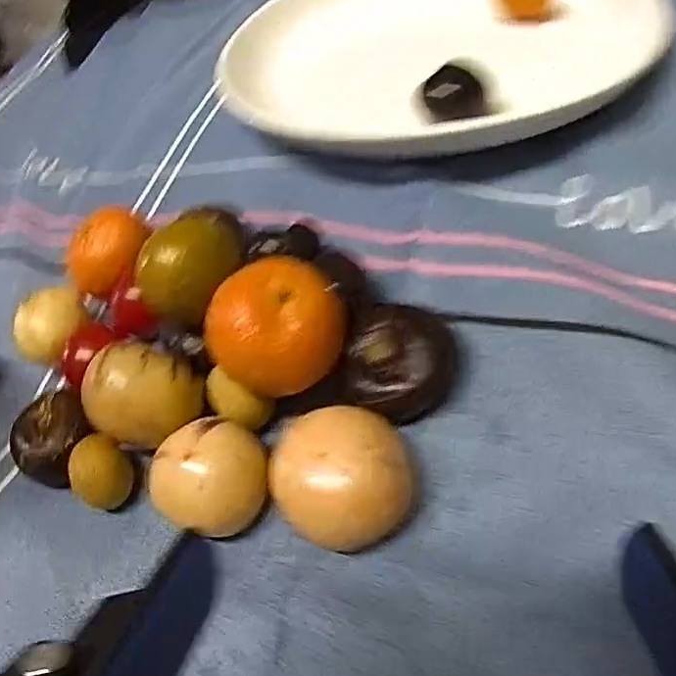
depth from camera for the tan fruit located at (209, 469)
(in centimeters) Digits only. 17.9
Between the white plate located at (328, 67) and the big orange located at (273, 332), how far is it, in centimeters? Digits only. 22.7
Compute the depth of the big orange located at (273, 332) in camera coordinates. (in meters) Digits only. 0.179
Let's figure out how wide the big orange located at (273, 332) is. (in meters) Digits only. 0.044
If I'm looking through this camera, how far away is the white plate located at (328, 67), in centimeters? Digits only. 32.7
